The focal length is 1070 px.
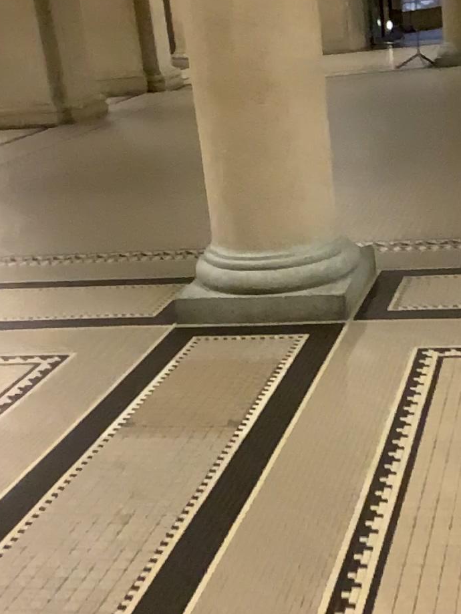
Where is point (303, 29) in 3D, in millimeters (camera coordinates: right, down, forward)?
(278, -1048, 4057)

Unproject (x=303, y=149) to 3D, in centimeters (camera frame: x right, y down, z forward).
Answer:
(29, -62, 419)

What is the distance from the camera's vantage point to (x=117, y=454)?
10.5ft

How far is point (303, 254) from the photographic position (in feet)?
14.3

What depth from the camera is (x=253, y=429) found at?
3258 millimetres

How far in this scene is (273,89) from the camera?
406cm

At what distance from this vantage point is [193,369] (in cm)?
379

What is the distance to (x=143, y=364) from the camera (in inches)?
153

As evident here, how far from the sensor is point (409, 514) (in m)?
2.63

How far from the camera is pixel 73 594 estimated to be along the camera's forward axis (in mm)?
2487

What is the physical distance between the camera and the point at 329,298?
4.27 meters

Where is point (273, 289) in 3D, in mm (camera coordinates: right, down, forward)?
(175, -71, 4324)
